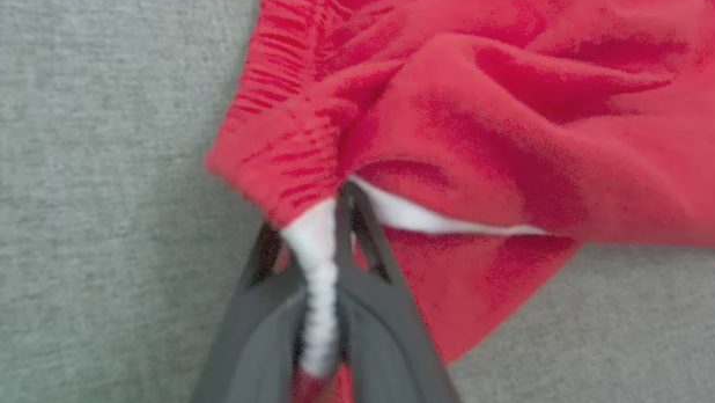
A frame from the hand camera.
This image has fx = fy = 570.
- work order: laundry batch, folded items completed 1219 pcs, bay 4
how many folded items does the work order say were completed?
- 1219 pcs
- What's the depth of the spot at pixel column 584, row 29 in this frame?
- 16.8 cm
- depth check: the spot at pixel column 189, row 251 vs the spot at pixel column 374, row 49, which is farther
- the spot at pixel column 374, row 49
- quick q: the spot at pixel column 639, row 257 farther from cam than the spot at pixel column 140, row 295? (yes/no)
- yes
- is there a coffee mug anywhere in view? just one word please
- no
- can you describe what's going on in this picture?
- a dark gripper is pinching the edge of a red piece of clothing with a gathered waistband and white trim. the clothing is lying rumpled on a grey fabric-like surface. the view is a bit blurry, especially near the gripper.
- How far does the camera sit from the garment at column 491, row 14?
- 15.5 cm
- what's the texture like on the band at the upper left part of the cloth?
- it's gathered into lots of small ridges, like an elastic waistband.
